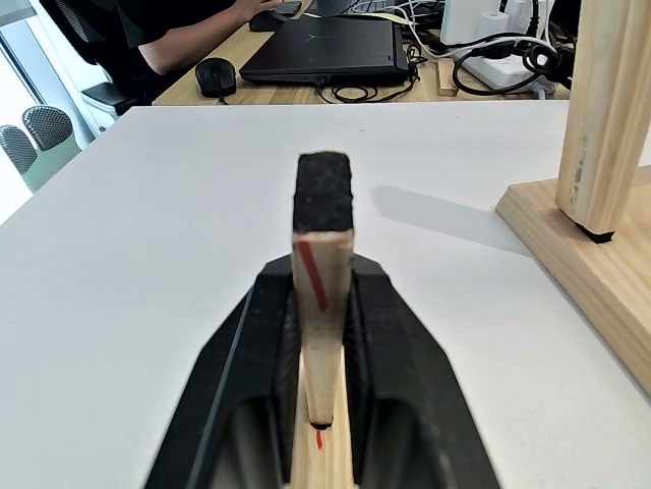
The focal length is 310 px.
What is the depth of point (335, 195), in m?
0.067
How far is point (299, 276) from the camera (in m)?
0.071
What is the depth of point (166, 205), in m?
0.287
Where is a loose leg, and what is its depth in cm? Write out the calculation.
Pixel: (323, 276)
Edges: (294, 290), (349, 292)
Apparent span = sqrt((349 - 294)^2 + (292 - 290)^2) = 55 px
True span: about 1.3 cm
Depth = focal length * true span / apparent span = 310 * 1.3 / 55 = 7.3 cm
